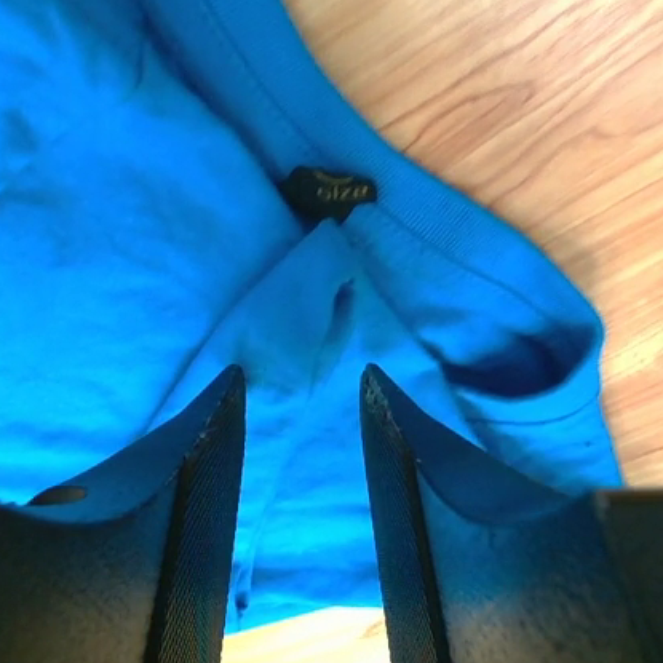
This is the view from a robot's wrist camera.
The distance of the black size tag at [317, 194] from the blue cloth at [56, 115] is about 5.4 centimeters.
The maximum extent of the black size tag is roughly 2.0 centimeters.
Judging by eye, the black size tag is 13.2 centimeters from the camera.
